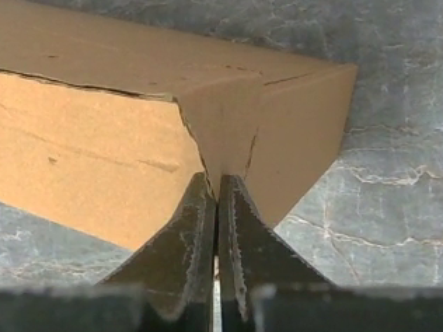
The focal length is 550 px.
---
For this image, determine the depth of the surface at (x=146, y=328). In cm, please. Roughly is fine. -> 4 cm
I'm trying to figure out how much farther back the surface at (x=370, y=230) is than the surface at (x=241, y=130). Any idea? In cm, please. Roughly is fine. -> 16 cm
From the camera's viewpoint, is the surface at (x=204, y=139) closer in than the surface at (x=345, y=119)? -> Yep
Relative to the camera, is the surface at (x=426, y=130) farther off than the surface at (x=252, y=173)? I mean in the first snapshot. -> Yep
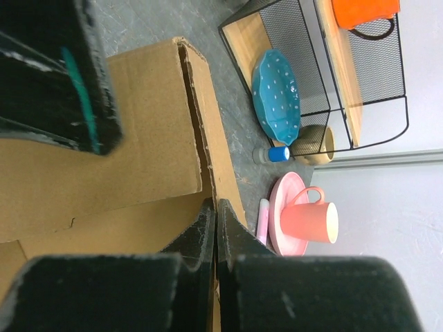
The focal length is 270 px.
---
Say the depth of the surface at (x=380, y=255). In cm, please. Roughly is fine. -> 58 cm
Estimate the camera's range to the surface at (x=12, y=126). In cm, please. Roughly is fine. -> 8 cm
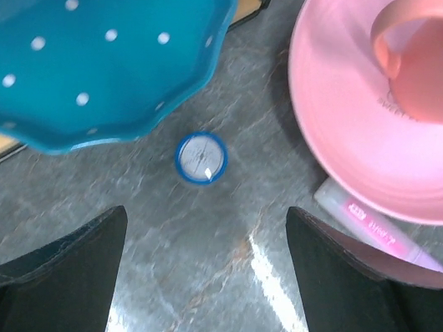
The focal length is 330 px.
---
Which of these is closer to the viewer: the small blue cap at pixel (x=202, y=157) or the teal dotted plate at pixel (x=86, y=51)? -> The small blue cap
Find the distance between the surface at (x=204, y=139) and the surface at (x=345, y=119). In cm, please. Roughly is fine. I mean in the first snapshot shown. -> 19 cm
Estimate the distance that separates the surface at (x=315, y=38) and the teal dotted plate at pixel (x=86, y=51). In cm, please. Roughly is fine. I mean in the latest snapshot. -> 15 cm
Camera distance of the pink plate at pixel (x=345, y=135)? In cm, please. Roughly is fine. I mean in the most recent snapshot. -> 23 cm
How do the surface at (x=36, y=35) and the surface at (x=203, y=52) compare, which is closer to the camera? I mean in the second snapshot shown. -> The surface at (x=36, y=35)
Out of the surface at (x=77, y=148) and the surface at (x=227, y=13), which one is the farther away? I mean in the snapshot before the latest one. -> The surface at (x=227, y=13)
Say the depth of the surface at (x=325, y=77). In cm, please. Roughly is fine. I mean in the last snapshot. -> 23 cm
